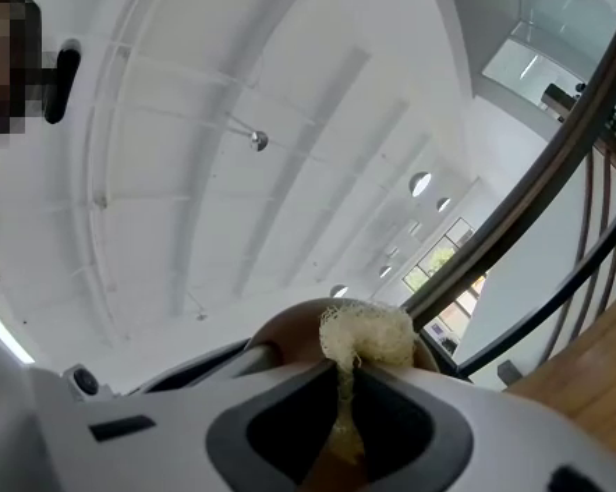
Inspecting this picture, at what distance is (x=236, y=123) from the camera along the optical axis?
2.362 metres

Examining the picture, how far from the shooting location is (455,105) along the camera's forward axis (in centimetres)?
236.7

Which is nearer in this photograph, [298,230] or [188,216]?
[188,216]

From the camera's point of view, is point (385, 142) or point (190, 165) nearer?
point (190, 165)

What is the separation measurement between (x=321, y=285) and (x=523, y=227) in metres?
6.896

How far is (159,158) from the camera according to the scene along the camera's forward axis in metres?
2.251

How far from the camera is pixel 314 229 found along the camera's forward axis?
5432mm

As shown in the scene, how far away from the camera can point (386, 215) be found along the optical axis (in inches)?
258.23

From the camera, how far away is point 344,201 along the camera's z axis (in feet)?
16.268

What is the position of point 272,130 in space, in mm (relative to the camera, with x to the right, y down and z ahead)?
(-560, -1695, 2941)

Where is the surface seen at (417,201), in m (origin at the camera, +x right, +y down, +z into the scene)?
(3.647, -1.558, 6.431)

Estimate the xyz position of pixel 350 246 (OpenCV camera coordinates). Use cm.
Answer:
(137.5, -0.5, 674.4)

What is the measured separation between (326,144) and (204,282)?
368.2 cm

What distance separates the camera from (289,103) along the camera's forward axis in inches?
108.09

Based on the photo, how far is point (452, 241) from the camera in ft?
21.058

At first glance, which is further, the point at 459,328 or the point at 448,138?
the point at 459,328

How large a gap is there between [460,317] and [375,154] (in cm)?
718.6

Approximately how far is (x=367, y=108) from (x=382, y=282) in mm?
6302

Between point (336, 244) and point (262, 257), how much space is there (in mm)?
2454

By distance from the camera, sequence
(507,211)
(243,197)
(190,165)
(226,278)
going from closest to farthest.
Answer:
(507,211) → (190,165) → (243,197) → (226,278)

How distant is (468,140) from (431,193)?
315.4cm

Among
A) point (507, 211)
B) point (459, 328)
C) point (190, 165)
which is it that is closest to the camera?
point (507, 211)

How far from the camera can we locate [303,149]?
11.464 ft
